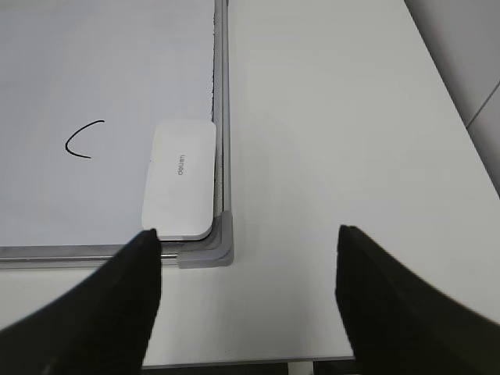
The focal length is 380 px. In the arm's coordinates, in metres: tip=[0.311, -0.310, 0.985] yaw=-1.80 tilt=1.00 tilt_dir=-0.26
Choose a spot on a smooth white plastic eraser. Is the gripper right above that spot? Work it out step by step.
Smooth white plastic eraser: pixel (177, 206)
Spot straight below the gripper: (231, 354)
Offset right in the image ≈ -0.049 m
Offset up in the image ≈ 0.113 m
Image right, in the arm's axes = (cos(yaw), sin(yaw)) = (cos(-1.80), sin(-1.80)) = (-0.227, -0.974)
Image up, in the arm's axes = (-sin(yaw), cos(yaw)) = (0.974, -0.227)
Move = offset right × image right + offset up × image up = -0.049 × (-0.227, -0.974) + 0.113 × (0.974, -0.227) = (0.121, 0.022) m
Goal = tip + move = (0.311, -0.310) + (0.121, 0.022) = (0.432, -0.288) m
Distance to move = √(0.121² + 0.022²) = 0.123 m
Lined up (within 0.02 m)? 0.123 ≥ 0.02, so no
